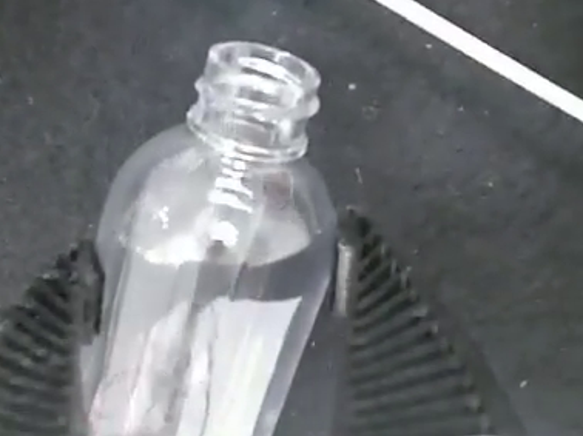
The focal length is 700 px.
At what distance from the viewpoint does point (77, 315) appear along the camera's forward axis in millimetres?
106

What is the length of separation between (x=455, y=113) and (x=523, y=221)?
30 mm

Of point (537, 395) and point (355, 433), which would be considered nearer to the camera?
point (355, 433)

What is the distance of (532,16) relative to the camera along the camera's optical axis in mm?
137

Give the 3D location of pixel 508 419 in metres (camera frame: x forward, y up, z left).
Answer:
(0.090, -0.024, -0.026)

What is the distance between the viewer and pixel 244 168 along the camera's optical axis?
118mm

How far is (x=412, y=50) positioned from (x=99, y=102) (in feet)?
0.21

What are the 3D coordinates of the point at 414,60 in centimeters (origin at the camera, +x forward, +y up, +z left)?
(13.9, 3.1, -2.4)

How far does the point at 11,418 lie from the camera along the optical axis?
0.09 meters

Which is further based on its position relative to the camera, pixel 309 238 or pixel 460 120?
pixel 460 120

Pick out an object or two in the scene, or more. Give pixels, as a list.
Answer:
- uncapped bottle [255, 91]

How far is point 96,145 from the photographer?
143 mm

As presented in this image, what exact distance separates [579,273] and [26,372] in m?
0.12

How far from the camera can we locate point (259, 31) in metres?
0.13

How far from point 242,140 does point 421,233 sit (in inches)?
2.27

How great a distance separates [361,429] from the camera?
0.09 meters

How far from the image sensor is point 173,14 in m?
0.13

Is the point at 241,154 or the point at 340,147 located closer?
the point at 241,154
